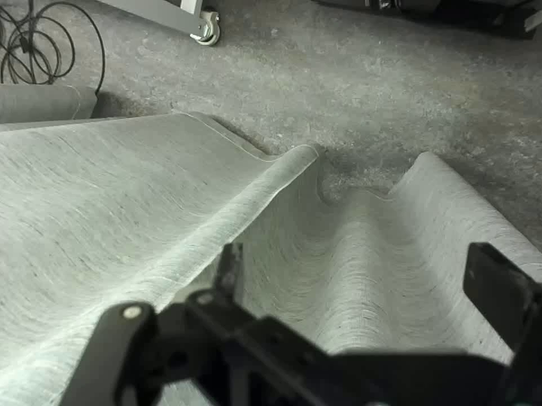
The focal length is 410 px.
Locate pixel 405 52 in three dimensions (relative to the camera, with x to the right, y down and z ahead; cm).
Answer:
(43.4, -48.9, 134.4)

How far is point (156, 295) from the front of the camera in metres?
0.35

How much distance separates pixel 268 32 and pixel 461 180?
0.91 metres

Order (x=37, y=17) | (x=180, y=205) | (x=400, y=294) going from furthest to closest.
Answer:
(x=37, y=17), (x=180, y=205), (x=400, y=294)

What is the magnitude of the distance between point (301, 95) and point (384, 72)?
28.7cm

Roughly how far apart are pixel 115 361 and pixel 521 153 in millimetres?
1487

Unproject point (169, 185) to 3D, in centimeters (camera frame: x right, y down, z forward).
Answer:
(-21.1, -3.7, 85.7)

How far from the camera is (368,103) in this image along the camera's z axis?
4.603ft

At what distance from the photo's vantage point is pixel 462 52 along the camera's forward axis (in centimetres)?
130.0

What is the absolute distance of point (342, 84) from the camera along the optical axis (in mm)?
1415

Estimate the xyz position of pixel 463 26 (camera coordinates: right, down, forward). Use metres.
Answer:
(0.582, -0.535, 1.259)

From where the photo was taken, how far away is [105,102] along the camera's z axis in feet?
5.50

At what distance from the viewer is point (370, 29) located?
4.457 feet

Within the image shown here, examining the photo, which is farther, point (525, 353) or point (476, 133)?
point (476, 133)

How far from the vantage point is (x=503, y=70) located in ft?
4.20

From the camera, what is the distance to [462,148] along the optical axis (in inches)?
53.24

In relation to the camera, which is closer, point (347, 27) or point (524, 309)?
point (524, 309)

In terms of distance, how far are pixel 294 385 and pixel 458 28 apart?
146.1 cm

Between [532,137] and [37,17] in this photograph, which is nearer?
[532,137]

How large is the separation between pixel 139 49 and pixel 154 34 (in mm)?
87

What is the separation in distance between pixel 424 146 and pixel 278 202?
0.84 m

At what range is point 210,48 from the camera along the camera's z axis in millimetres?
1517

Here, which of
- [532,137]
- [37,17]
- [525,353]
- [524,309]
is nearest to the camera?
[525,353]
